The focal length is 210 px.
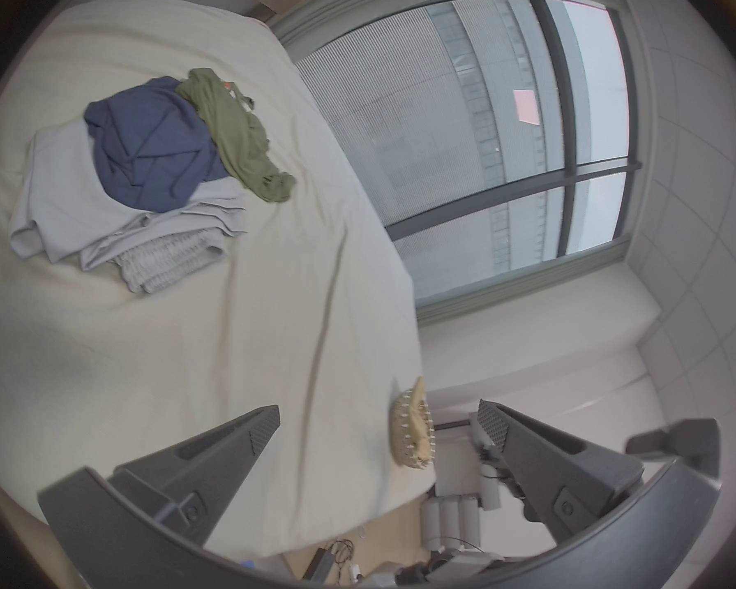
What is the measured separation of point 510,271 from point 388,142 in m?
1.61

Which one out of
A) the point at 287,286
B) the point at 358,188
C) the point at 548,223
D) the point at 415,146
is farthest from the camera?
the point at 548,223

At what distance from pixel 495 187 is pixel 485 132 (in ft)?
1.44

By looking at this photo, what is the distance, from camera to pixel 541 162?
1.18 metres

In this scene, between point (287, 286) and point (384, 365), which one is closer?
point (287, 286)

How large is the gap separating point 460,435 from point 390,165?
2835mm

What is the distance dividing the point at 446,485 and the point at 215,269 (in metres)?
2.98

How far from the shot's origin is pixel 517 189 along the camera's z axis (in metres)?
1.31

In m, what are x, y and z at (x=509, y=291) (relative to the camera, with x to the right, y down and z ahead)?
(1.426, -0.041, 1.895)

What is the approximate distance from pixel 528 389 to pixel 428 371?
3.992ft

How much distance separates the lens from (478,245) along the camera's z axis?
1.74m

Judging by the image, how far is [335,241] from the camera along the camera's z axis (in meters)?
0.62

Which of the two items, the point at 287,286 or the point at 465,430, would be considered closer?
the point at 287,286

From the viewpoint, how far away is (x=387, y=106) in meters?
1.08

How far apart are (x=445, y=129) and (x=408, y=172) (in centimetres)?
39.6

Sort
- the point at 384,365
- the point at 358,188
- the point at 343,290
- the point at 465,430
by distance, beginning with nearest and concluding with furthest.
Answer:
the point at 343,290 → the point at 384,365 → the point at 358,188 → the point at 465,430

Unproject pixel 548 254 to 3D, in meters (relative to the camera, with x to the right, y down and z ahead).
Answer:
(1.843, -0.423, 1.736)

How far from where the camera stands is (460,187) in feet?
4.76

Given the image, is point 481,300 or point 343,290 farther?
point 481,300

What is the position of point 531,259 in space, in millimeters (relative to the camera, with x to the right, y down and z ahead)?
(1651, -365, 1794)

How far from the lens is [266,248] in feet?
1.18

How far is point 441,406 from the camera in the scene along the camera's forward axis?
7.191ft

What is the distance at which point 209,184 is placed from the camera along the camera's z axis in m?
0.25
